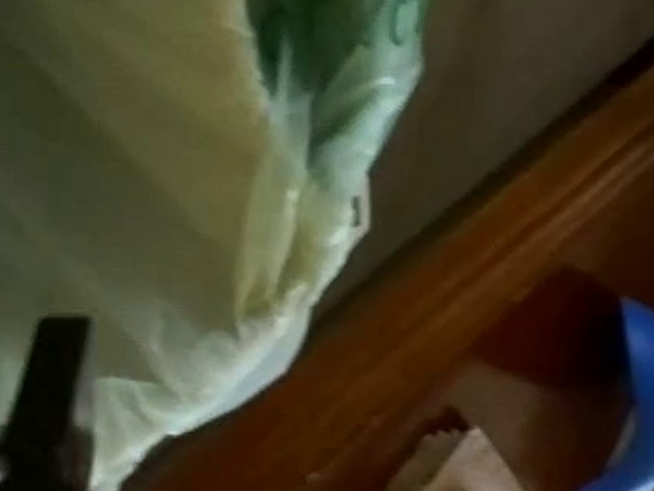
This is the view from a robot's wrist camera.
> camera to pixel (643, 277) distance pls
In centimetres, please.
53.7
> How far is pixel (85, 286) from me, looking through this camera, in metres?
0.282
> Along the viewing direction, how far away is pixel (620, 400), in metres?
0.582
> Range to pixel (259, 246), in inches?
10.2
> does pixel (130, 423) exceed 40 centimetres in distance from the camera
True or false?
false
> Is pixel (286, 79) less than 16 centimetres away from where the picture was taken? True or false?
false
